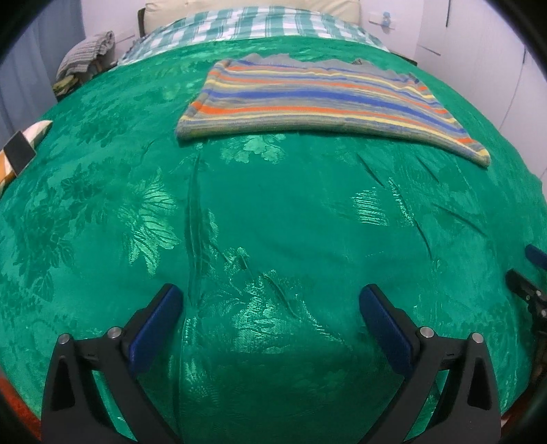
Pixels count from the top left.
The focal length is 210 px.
viewer distance to the spot at pixel (x=294, y=277): 9 cm
farther one between the spot at pixel (x=188, y=170) and the spot at pixel (x=315, y=247): the spot at pixel (x=188, y=170)
closest to lens, the spot at pixel (x=191, y=64) or the spot at pixel (x=196, y=339): the spot at pixel (x=196, y=339)
greater camera distance (the spot at pixel (x=235, y=265), the spot at pixel (x=391, y=195)): the spot at pixel (x=391, y=195)
the spot at pixel (x=294, y=277) to the spot at pixel (x=188, y=170) straight line: 10 cm
